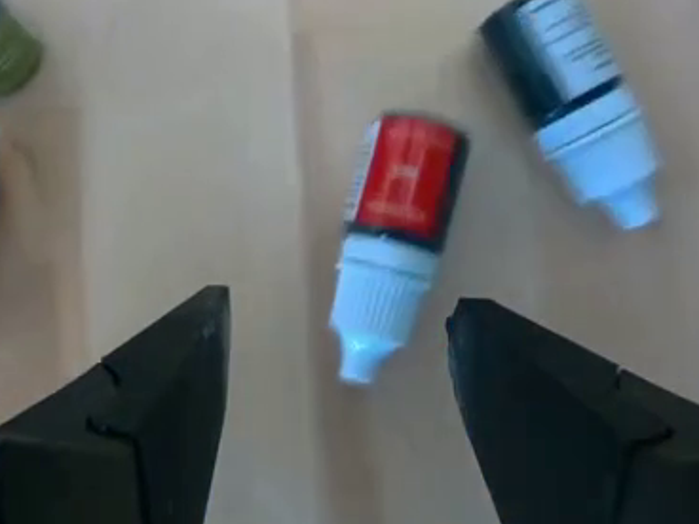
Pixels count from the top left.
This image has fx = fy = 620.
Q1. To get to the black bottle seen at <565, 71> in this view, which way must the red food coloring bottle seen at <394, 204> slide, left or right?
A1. right

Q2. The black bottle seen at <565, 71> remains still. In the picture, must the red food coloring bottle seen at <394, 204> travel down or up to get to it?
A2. up

